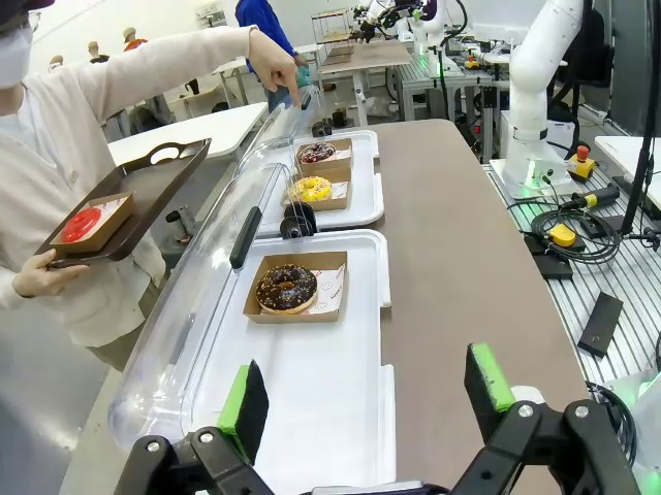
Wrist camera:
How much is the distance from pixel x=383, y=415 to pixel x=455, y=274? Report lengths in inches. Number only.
10.5

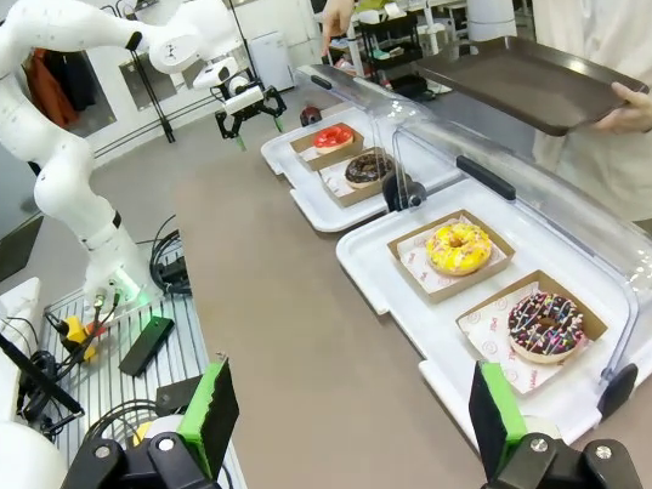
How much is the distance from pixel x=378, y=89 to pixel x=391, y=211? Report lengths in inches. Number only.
9.6

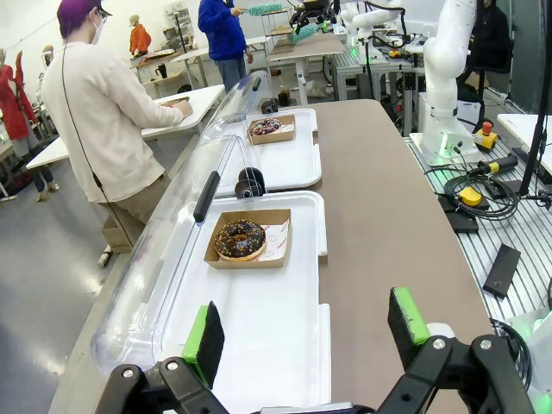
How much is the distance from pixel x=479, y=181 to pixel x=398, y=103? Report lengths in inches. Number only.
86.2

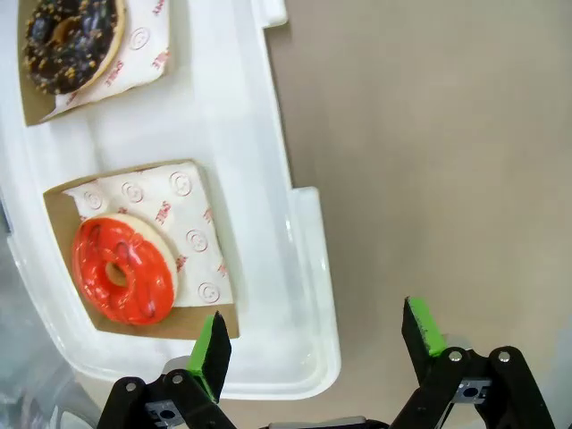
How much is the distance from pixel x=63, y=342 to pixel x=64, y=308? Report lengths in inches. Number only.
1.7

